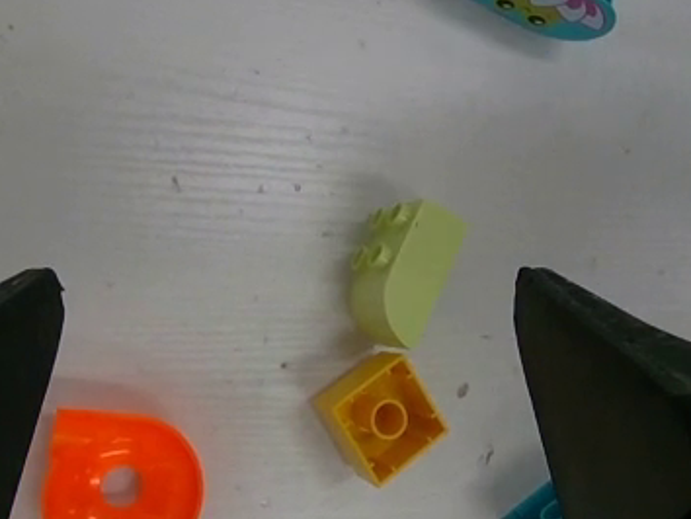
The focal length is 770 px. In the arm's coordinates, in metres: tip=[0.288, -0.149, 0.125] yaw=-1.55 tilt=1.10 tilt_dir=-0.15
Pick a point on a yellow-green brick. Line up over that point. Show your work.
Yellow-green brick: at (405, 260)
Spot straight below the gripper: (185, 308)
Error right in the image: about 0.066 m
Error up in the image: about 0.015 m
Image right, in the arm's axes = (cos(yaw), sin(yaw)) = (cos(-1.55), sin(-1.55)) = (0.021, -1.000)
Image up, in the arm's axes = (-sin(yaw), cos(yaw)) = (1.000, 0.021)
Move = error right * image right + error up * image up = 0.066 * (0.021, -1.000) + 0.015 * (1.000, 0.021) = (0.016, -0.066) m
Goal = tip + move = (0.288, -0.149) + (0.016, -0.066) = (0.304, -0.215) m
Distance to move = sqrt(0.016^2 + (-0.066)^2) = 0.068 m
Lined up before moving (within 0.02 m)? 0.068 >= 0.02, so no
